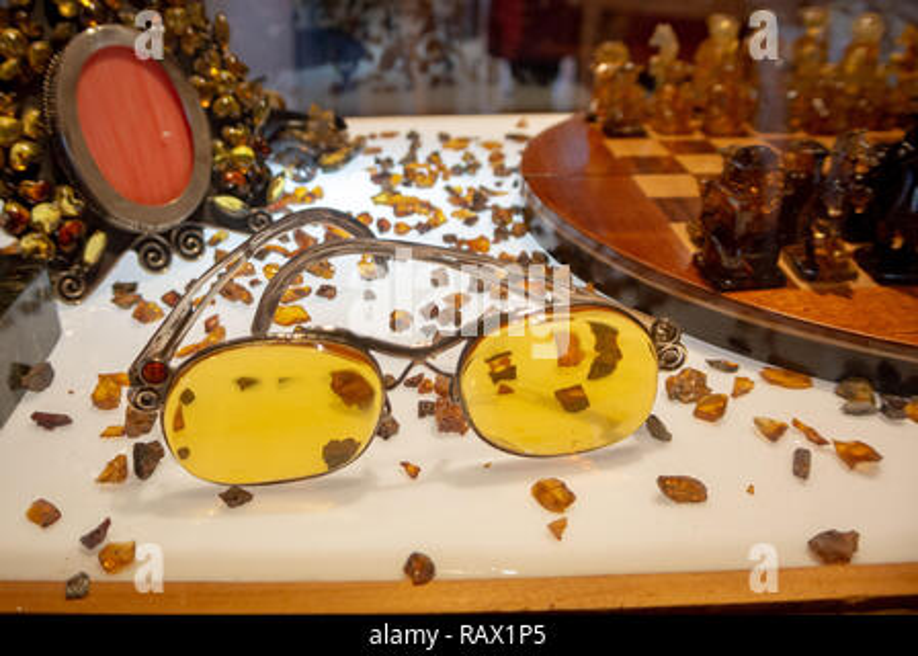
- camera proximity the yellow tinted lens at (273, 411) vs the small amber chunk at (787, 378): The yellow tinted lens.
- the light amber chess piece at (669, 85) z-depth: 490mm.
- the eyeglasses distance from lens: 280mm.
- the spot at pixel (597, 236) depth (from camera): 379mm.
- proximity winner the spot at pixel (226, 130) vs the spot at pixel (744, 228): The spot at pixel (744, 228).
